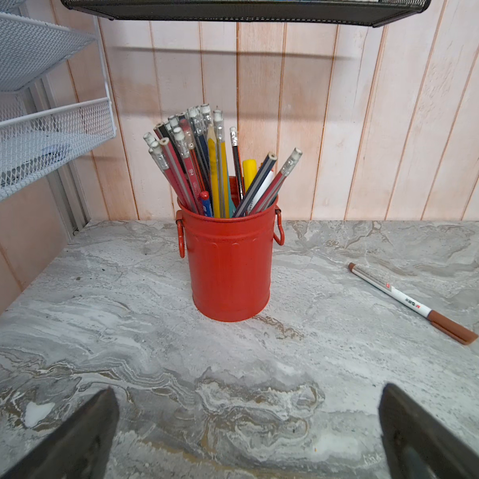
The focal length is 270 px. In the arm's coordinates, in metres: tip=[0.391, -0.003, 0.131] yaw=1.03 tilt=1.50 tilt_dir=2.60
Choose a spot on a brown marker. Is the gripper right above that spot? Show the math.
Brown marker: pixel (452, 328)
Spot straight below the gripper: below the image
Gap right in the image ≈ 0.203 m
Gap up in the image ≈ 0.132 m
Image right, in the arm's axes = (cos(yaw), sin(yaw)) = (cos(1.03), sin(1.03)) = (0.515, 0.857)
Image up, in the arm's axes = (-sin(yaw), cos(yaw)) = (-0.857, 0.515)
Move = gap right × image right + gap up × image up = 0.203 × (0.515, 0.857) + 0.132 × (-0.857, 0.515) = (-0.009, 0.242) m
Target = tip + move = (0.391, -0.003) + (-0.009, 0.242) = (0.382, 0.239) m
Length of the move = √((-0.009)² + 0.242²) = 0.242 m
Lined up (within 0.02 m)? 0.242 ≥ 0.02, so no
